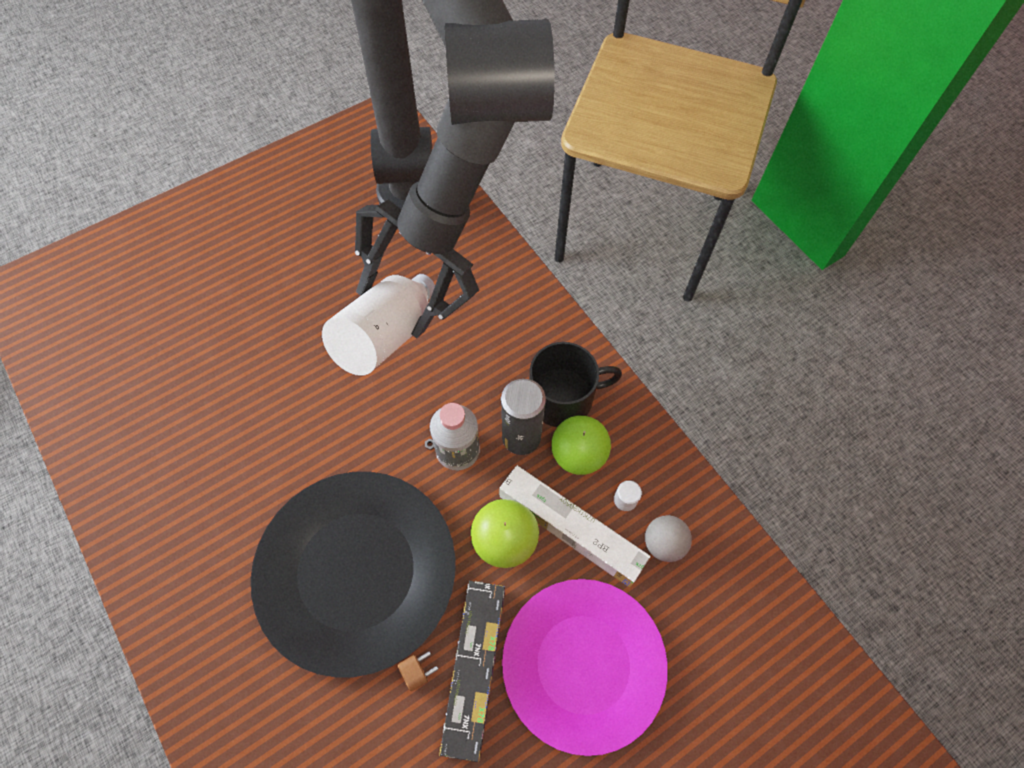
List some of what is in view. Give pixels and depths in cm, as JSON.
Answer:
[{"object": "box", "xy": [575, 527], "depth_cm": 90.8}, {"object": "ball", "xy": [668, 538], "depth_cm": 88.5}]

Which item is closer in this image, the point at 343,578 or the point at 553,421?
the point at 343,578

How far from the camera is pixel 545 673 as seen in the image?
0.866m

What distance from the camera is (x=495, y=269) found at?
1119 millimetres

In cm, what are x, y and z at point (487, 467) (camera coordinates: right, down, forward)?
(-3.3, 11.2, 98.0)

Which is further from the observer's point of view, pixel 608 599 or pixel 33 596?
pixel 33 596

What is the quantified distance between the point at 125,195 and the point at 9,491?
923mm

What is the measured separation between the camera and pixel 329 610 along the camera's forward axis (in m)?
0.895

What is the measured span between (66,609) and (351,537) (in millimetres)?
1145

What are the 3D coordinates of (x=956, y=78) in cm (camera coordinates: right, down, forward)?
(90.7, -62.3, 149.2)

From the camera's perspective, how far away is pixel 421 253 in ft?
3.709

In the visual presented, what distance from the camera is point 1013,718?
158.9 cm

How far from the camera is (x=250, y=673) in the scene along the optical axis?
86.7cm

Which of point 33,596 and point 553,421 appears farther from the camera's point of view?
point 33,596

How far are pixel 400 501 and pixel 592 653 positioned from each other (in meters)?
0.304

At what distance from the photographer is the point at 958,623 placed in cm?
167.5

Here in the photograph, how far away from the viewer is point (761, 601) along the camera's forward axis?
907 millimetres

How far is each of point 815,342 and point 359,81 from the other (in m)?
1.647
